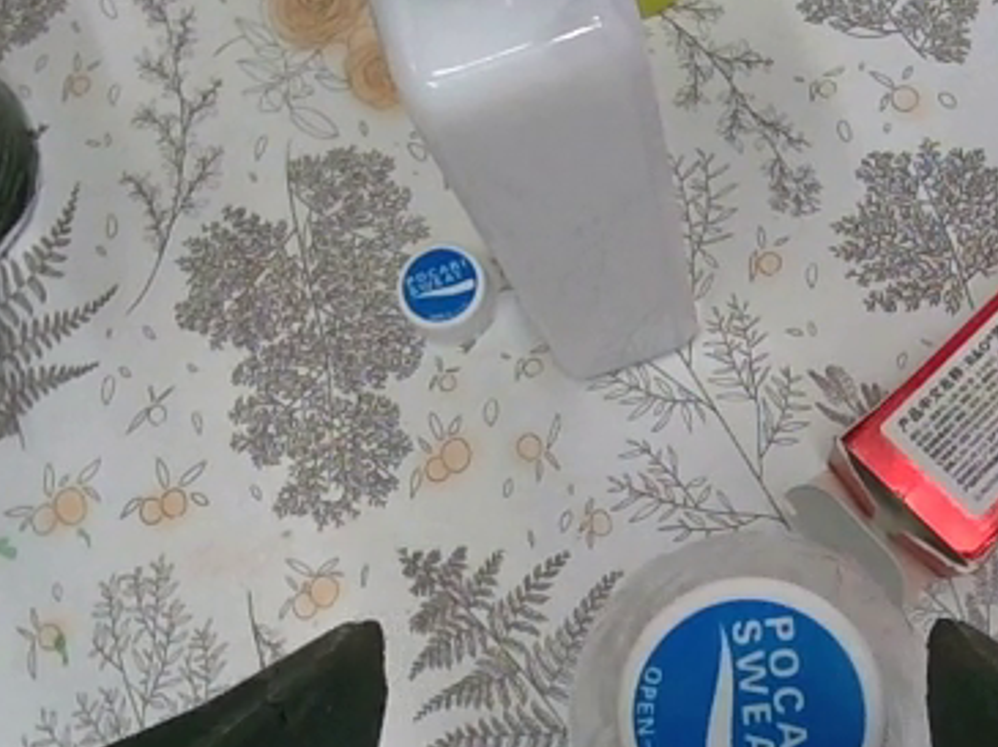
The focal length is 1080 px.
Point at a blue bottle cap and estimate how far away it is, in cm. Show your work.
Position in the image: (750, 696)
Edge pixels: (622, 728), (881, 700)
Span in pixels = sqrt((881 - 622)**2 + (728 - 700)**2) = 261 px
Real span ~ 2.7 cm
Depth = focal length * real span / span in pixels = 1080 * 2.7 / 261 = 11.2 cm
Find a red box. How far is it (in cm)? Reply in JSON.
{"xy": [980, 430], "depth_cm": 28.9}
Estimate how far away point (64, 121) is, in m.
0.383
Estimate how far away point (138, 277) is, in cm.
36.8
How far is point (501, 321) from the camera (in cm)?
35.2
